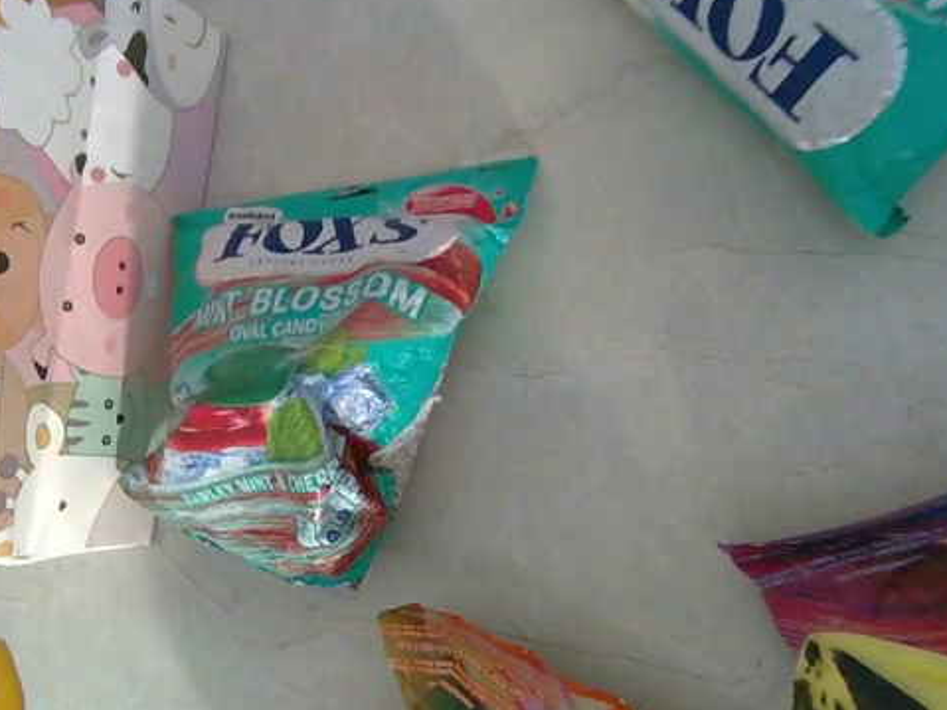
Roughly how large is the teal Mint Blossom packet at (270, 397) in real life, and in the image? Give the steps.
True span ≈ 13.0 cm
Edges: (207, 542), (363, 186)
Span in the image = sqrt((363 - 207)^2 + (542 - 186)^2) = 389 px
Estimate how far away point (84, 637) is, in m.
0.318
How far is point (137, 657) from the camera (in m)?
0.304
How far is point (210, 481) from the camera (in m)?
0.234
